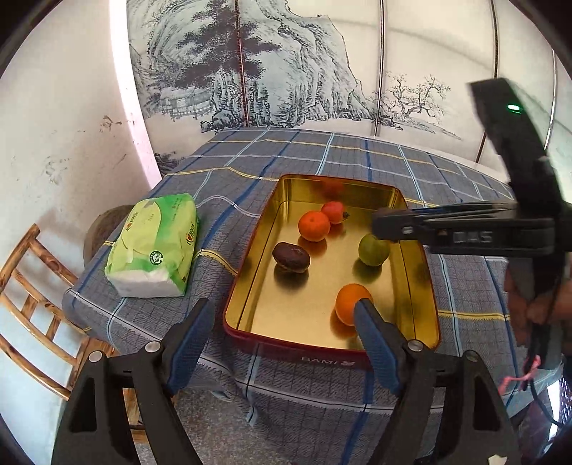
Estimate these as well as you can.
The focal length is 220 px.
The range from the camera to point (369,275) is 9 inches.
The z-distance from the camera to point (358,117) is 27 inches.
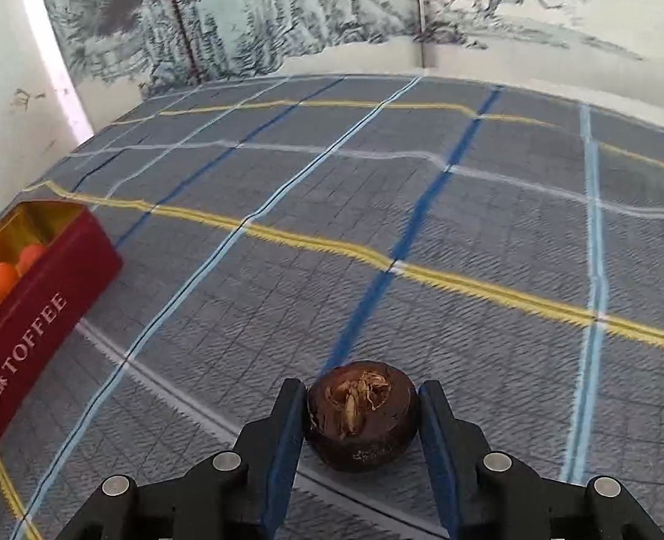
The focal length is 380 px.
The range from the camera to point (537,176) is 9 inches.
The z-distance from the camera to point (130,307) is 8 inches.
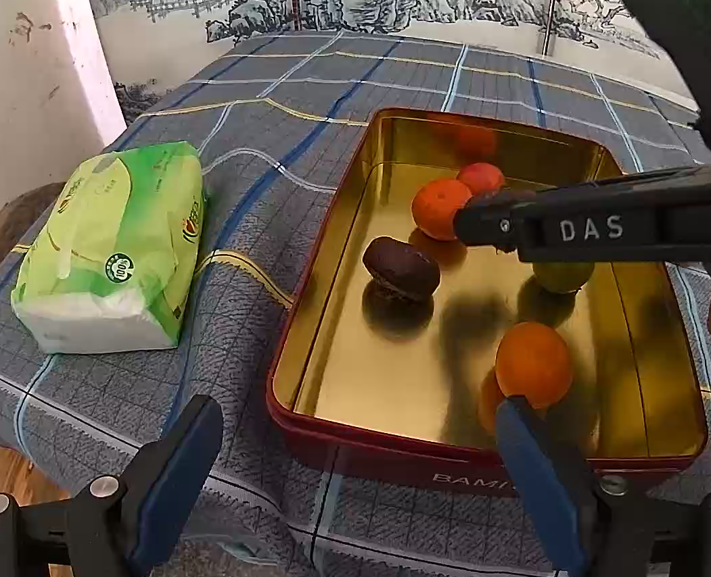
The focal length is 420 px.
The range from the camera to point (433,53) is 21 inches.
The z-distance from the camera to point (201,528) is 5 inches.
